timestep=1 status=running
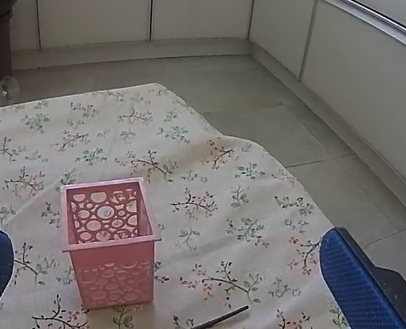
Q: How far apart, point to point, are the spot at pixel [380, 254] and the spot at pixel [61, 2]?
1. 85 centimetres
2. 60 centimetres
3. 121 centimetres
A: 3
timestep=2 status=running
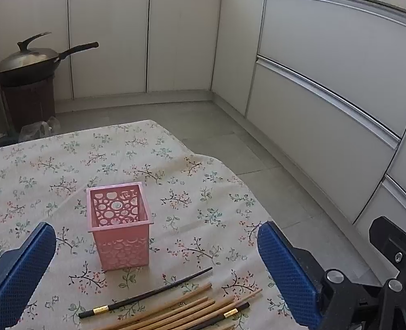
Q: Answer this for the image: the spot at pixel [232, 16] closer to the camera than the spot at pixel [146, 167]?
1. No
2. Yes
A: 1
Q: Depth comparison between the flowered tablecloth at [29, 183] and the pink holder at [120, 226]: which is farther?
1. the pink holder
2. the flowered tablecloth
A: 2
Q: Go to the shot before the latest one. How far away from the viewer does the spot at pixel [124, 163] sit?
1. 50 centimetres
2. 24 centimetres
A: 1
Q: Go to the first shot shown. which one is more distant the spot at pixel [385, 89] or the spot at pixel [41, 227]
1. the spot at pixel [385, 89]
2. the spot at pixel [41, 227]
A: 1
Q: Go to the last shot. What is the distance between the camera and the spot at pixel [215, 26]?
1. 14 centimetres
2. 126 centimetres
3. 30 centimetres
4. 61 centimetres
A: 2
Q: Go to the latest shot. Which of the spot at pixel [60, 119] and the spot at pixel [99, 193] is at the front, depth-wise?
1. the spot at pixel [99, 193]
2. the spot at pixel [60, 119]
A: 1
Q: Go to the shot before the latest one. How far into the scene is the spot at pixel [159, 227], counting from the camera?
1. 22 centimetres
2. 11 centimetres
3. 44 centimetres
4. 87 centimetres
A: 3
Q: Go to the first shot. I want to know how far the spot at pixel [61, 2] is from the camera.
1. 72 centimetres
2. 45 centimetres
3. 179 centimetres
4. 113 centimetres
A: 4
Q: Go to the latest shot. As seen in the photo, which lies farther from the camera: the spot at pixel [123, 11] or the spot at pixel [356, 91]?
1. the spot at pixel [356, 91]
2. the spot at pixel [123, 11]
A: 2
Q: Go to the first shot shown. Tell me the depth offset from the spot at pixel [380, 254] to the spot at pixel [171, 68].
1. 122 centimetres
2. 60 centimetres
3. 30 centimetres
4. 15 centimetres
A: 2
